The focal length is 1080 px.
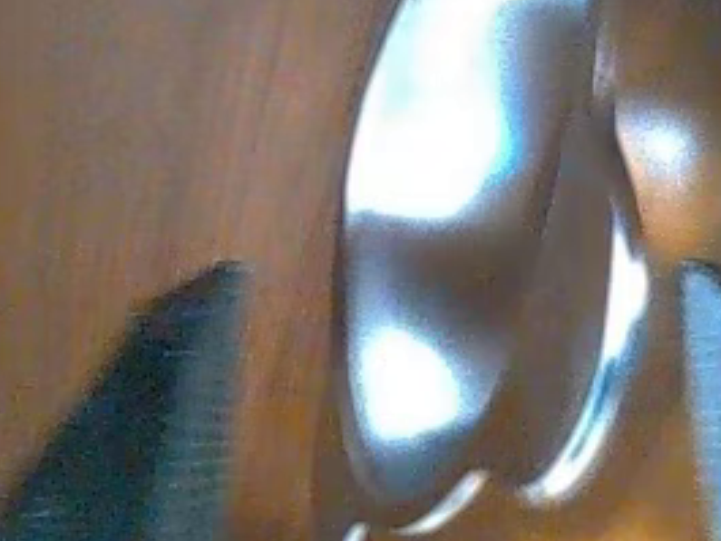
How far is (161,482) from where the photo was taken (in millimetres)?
80

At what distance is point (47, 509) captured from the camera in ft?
0.258

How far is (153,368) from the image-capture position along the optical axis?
92 mm

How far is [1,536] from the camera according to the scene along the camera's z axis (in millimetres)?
77
